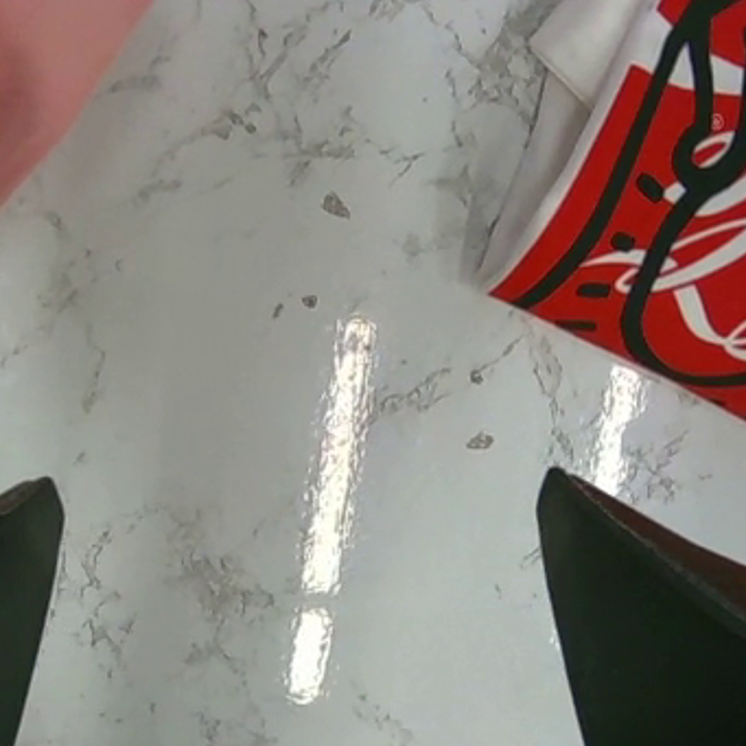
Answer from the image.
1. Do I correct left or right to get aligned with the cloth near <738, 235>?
right
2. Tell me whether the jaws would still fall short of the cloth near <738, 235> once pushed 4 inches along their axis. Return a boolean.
true
